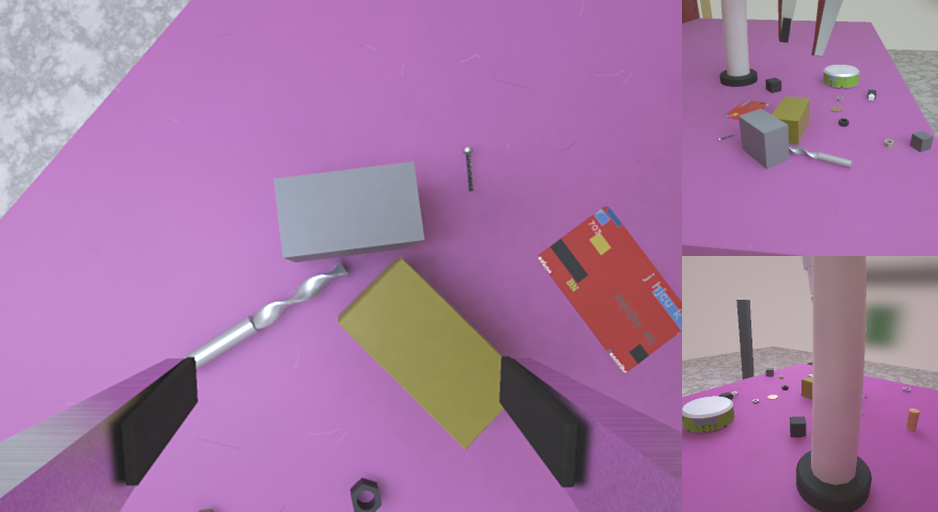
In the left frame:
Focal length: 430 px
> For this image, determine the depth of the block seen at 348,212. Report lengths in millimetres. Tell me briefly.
Close to 204 millimetres.
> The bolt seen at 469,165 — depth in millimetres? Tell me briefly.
That's 259 millimetres.
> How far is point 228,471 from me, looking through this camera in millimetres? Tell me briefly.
I'd estimate 253 millimetres.
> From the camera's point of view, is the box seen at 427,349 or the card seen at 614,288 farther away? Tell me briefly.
The more distant is the card.
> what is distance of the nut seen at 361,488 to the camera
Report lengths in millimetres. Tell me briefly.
244 millimetres or so.
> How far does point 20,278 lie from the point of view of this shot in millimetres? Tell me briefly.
Depth: 258 millimetres.
